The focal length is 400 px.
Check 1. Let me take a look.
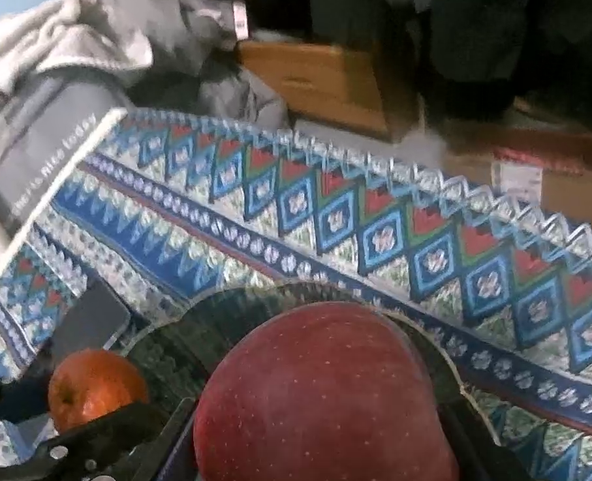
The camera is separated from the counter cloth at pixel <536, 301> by 8 inches.
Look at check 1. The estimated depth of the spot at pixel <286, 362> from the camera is 3 inches.
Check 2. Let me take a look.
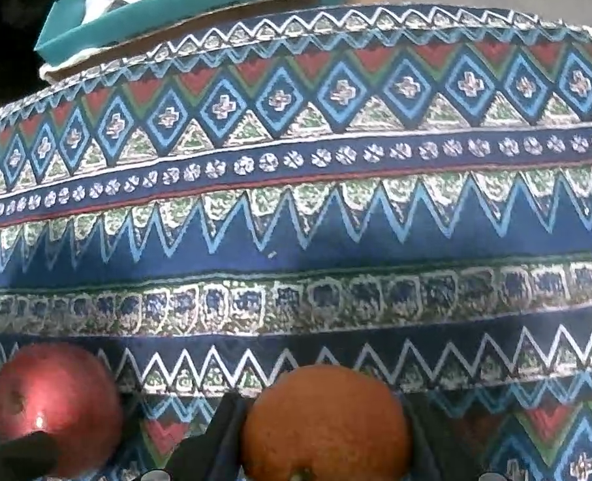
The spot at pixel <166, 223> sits 9 inches from the camera.
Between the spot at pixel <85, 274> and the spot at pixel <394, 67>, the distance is 9 inches.
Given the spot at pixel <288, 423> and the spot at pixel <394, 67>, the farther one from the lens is the spot at pixel <394, 67>.
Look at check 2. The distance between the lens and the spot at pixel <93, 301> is 8 inches.
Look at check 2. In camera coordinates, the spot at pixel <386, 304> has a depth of 7 inches.
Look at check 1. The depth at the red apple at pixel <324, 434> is 3 inches.
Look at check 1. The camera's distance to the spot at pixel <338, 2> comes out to 18 inches.
